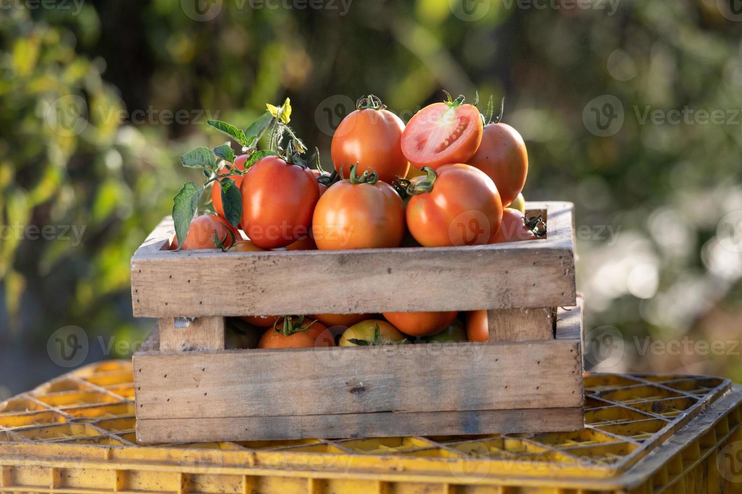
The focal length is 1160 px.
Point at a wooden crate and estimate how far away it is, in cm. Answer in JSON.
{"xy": [357, 376], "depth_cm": 82.3}
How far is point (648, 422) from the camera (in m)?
0.860
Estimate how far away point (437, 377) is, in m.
0.819
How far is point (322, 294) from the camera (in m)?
0.808
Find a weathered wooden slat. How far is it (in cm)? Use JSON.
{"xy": [360, 277], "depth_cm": 80.5}
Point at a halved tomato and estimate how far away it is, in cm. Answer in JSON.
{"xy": [442, 134], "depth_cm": 85.6}
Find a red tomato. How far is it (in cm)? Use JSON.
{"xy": [454, 207], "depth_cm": 80.3}
